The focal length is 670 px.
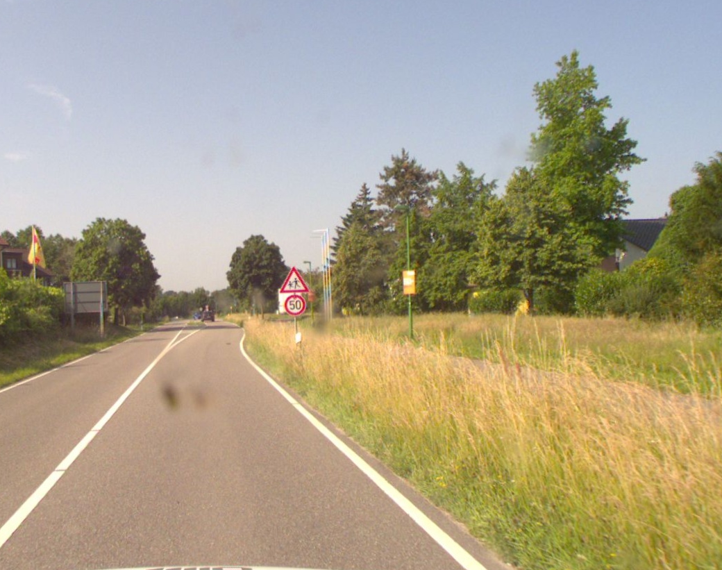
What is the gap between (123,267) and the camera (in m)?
60.5

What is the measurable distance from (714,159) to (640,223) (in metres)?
21.6

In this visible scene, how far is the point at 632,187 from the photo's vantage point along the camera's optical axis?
4990 cm

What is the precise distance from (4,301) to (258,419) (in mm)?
20488

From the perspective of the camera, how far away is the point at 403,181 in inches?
2696

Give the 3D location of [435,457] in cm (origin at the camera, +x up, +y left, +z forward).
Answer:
(-145, -55, 599)

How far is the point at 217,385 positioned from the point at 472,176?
145ft

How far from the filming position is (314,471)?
6.43m

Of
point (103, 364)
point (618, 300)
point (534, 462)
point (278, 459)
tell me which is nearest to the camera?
point (534, 462)

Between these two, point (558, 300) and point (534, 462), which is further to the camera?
point (558, 300)

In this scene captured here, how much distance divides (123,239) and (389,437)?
56.0 m

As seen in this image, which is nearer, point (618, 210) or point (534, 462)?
point (534, 462)

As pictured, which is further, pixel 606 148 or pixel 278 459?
pixel 606 148

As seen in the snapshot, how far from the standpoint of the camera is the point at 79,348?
28.6 m

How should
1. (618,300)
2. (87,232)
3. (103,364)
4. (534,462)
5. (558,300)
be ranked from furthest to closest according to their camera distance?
1. (87,232)
2. (558,300)
3. (618,300)
4. (103,364)
5. (534,462)

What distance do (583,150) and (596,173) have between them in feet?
5.89

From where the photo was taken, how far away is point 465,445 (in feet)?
19.3

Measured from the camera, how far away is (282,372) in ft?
50.9

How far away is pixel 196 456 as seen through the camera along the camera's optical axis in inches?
270

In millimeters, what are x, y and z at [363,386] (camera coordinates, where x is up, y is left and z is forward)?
(-1279, 58, 8764)

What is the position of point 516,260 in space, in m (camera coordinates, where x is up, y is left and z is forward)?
(1.13, -7.25, 37.41)

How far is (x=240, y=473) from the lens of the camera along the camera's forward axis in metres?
6.14

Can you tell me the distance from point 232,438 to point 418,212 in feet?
203
